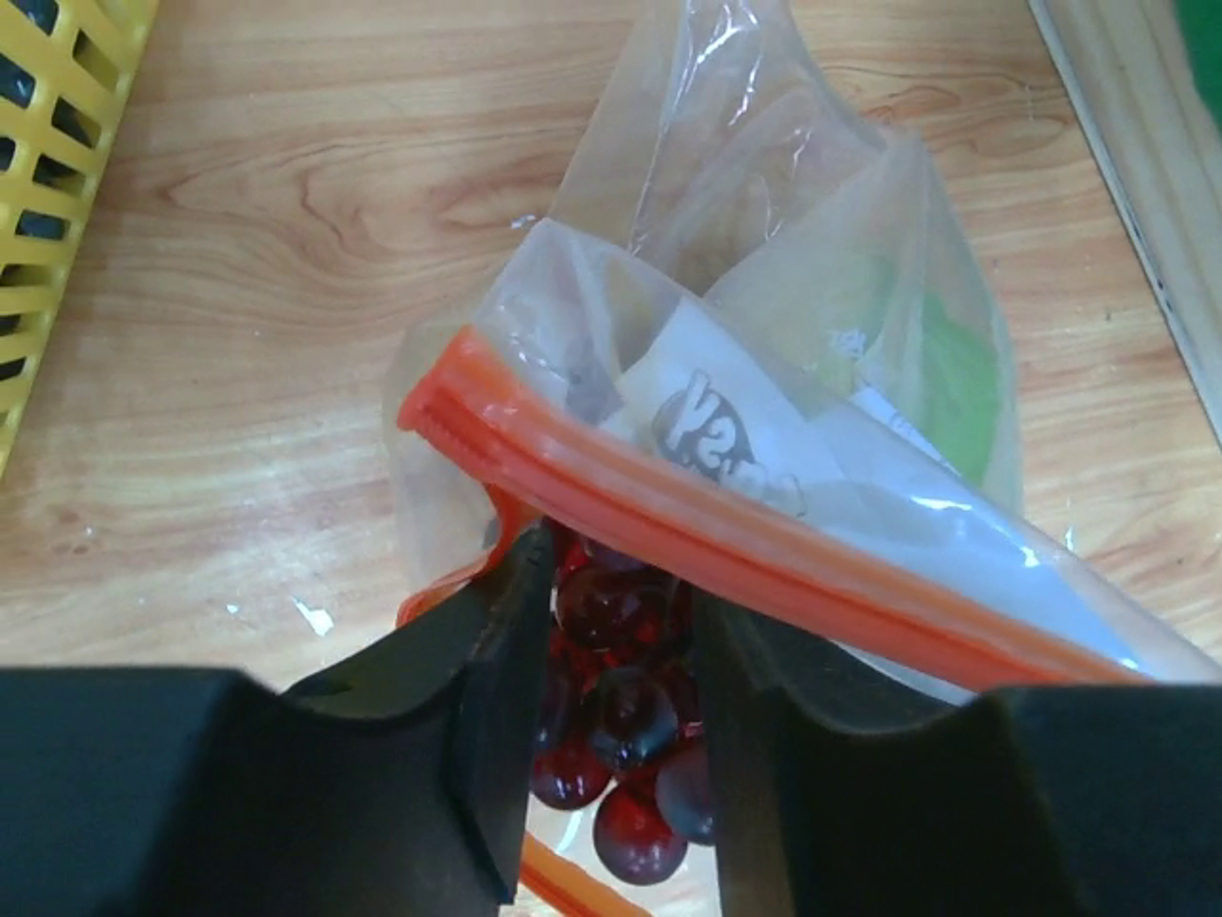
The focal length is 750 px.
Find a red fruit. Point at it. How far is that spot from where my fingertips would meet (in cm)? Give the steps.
Where the fingertips would meet: at (619, 558), depth ≈ 14.9 cm
Red fruit: at (638, 849), depth ≈ 13.3 cm
Forward = object depth − fingertip depth = 13.3 − 14.9 = -1.6 cm
Right of the fingertips ≈ 0.4 cm
Down from the fingertips ≈ 5.0 cm
Straight-line distance = √(forward² + right² + down²) = √((-1.6)² + 0.4² + 5.0²) = 5.3 cm
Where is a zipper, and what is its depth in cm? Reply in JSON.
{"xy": [646, 507], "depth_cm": 11.0}
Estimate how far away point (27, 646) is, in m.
0.245
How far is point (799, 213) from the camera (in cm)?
27.9
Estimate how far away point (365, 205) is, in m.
0.245
